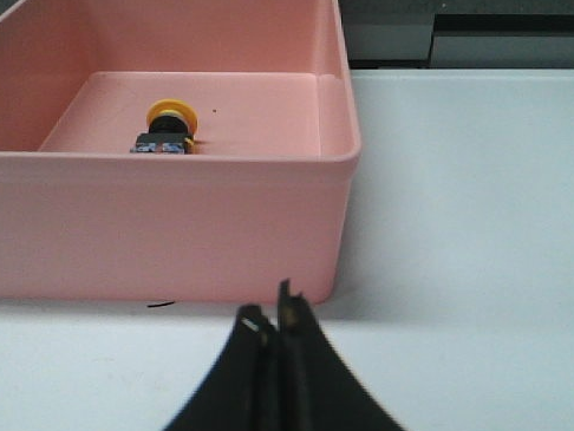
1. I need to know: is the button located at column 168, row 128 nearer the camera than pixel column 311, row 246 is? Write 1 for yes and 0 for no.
0
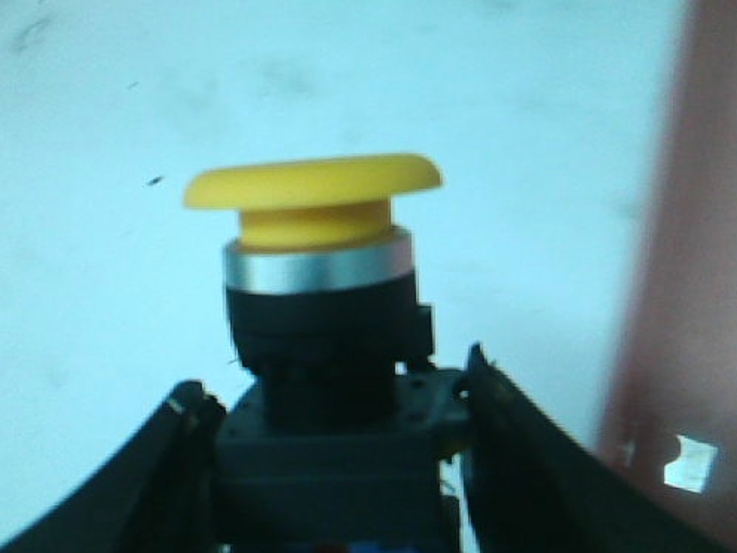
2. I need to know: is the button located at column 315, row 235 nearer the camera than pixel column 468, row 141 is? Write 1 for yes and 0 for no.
1
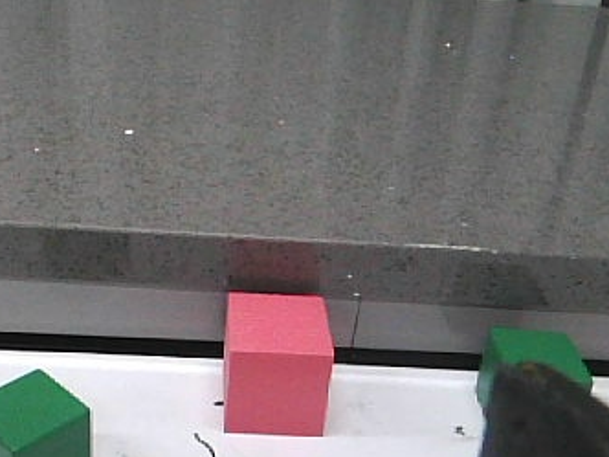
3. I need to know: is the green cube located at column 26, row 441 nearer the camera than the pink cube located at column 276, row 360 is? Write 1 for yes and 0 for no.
1
